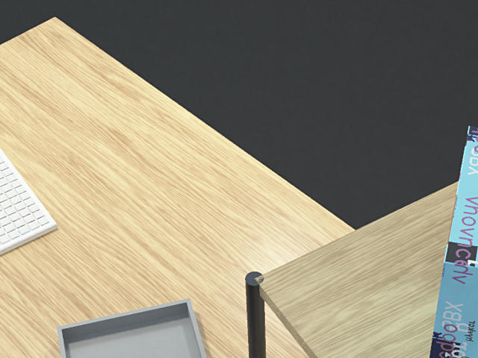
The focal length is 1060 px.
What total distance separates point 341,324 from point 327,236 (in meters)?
0.790

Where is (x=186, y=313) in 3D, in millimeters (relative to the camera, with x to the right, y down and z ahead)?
(-86, 220, 1733)

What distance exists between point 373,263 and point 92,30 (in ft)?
9.065

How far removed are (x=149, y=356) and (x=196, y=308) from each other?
0.394 ft

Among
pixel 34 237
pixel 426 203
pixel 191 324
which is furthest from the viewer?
pixel 34 237

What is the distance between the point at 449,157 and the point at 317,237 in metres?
1.454

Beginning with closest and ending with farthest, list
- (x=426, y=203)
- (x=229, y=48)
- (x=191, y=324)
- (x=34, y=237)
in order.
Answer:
(x=426, y=203) → (x=191, y=324) → (x=34, y=237) → (x=229, y=48)

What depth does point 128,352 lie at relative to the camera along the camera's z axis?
1.682m

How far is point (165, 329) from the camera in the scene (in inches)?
67.40

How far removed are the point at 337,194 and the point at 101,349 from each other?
1.526m

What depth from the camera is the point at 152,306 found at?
1712 millimetres

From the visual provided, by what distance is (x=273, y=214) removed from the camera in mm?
1891

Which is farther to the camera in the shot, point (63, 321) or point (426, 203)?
point (63, 321)

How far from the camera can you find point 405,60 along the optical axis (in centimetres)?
354.6

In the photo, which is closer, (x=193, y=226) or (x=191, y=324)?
(x=191, y=324)

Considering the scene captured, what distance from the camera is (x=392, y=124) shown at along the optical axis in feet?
10.887

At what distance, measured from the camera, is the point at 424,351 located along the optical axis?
3.395 feet

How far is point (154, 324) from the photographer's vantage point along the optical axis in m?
1.719

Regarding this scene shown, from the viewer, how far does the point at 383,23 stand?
370.0 centimetres

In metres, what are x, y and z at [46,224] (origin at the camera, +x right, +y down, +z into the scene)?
(-0.340, 0.080, 1.874)

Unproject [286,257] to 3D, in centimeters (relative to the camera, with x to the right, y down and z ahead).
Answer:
(8.1, 13.5, 181.7)

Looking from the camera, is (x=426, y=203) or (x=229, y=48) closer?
(x=426, y=203)

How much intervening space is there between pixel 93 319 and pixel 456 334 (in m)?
0.919
